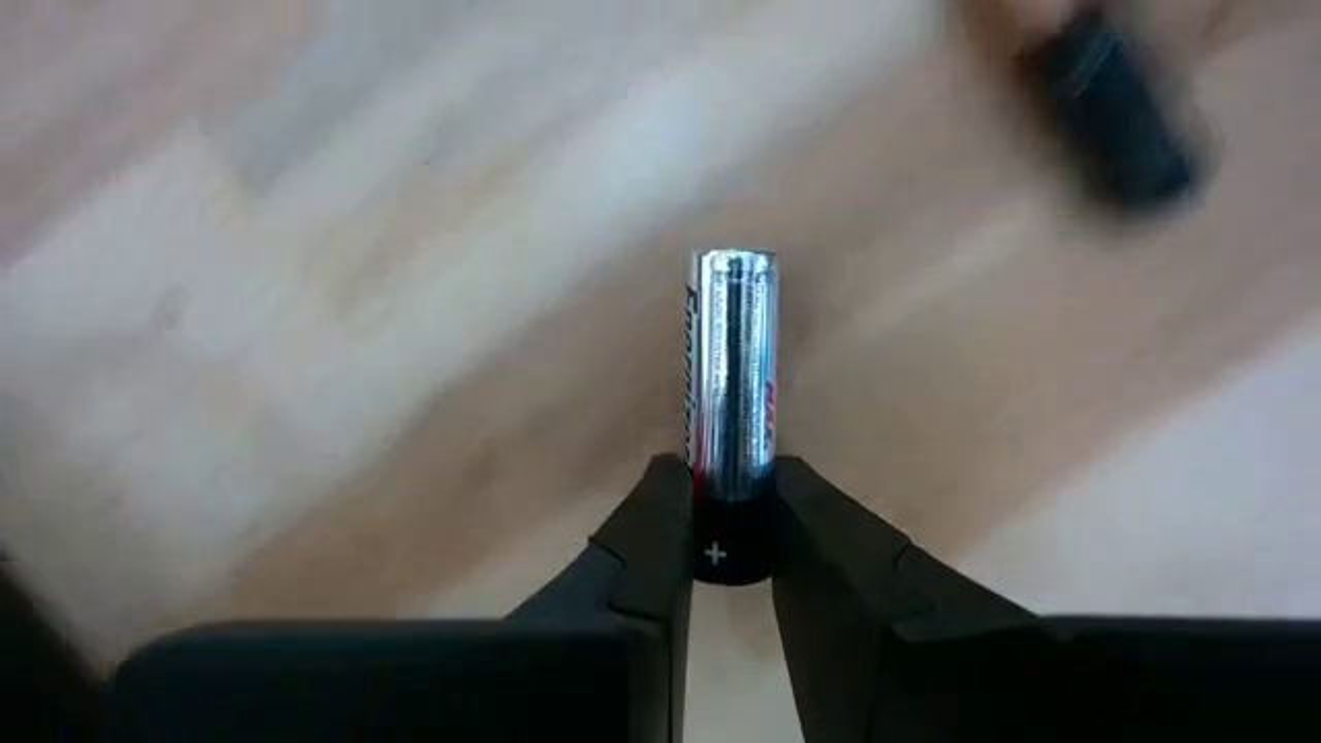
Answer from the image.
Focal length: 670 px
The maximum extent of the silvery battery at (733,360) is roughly 5 cm.
